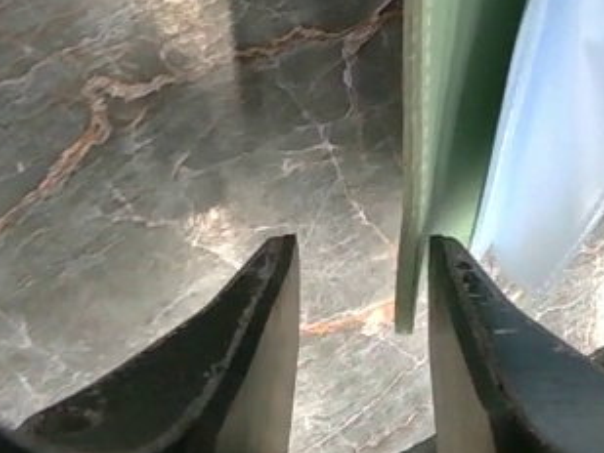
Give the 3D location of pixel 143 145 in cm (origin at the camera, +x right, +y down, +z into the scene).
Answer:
(-2.7, -1.4, 15.0)

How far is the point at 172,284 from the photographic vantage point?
0.541 feet

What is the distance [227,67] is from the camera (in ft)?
0.493

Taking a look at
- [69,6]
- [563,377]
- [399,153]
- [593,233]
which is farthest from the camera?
[593,233]

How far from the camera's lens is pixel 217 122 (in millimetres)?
154

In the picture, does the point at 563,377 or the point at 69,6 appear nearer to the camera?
the point at 563,377

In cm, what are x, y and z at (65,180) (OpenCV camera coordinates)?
(-4.0, -0.8, 14.7)

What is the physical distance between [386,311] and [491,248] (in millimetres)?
46

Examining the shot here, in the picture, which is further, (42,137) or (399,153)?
(399,153)

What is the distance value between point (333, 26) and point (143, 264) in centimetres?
5.6

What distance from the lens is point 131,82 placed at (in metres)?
0.144

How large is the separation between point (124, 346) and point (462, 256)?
7.1cm

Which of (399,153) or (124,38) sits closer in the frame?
(124,38)

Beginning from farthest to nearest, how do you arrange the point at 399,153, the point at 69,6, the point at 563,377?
the point at 399,153, the point at 69,6, the point at 563,377

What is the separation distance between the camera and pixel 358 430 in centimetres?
20.6

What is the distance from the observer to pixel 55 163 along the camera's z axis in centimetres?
14.4

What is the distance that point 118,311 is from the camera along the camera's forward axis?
16.2 cm

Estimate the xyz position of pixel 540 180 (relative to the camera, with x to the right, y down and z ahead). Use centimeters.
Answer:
(4.2, -0.8, 14.6)

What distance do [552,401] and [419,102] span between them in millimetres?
60

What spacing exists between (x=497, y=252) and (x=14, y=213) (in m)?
0.084

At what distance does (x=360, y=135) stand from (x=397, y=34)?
22mm

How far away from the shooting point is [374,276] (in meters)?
0.187

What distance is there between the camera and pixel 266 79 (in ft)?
0.508
